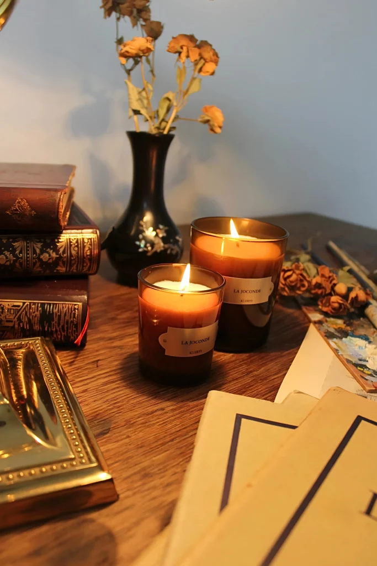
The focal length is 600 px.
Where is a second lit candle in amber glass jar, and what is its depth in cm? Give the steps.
Position in the image: (242, 274)
Edges: (234, 219), (251, 350)
Size in the image = √((251 − 234)² + (350 − 219)²) = 132 px
Physical size ≈ 12.2 cm
Depth = focal length × physical size ÷ size in the image = 600 × 12.2 ÷ 132 = 55.5 cm
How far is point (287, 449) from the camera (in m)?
0.41
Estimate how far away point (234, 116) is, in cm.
93.7
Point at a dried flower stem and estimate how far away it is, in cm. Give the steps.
Position in the image: (147, 96)
Edges: (141, 57), (153, 130)
Size in the image = √((153 − 141)² + (130 − 57)²) = 74 px
Physical size ≈ 7.9 cm
Depth = focal length × physical size ÷ size in the image = 600 × 7.9 ÷ 74 = 64.1 cm
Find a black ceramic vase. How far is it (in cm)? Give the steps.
Position in the image: (144, 213)
Edges: (135, 286), (153, 134)
Size in the image = √((153 − 135)² + (286 − 134)²) = 153 px
Physical size ≈ 16.9 cm
Depth = focal length × physical size ÷ size in the image = 600 × 16.9 ÷ 153 = 66.3 cm
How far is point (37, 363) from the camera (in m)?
0.49
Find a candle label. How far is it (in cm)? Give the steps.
Position in the image: (189, 340)
Edges: (161, 345), (215, 336)
Size in the image = √((215 − 161)² + (345 − 336)²) = 55 px
Physical size ≈ 4.5 cm
Depth = focal length × physical size ÷ size in the image = 600 × 4.5 ÷ 55 = 49.1 cm
